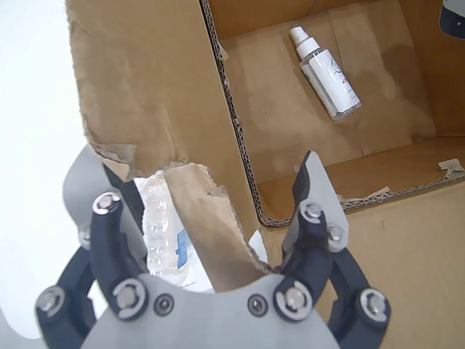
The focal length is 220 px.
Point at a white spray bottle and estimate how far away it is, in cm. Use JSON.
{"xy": [326, 79], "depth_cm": 30.8}
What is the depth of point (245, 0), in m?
0.266
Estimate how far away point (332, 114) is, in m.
0.326
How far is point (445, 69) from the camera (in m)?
0.286
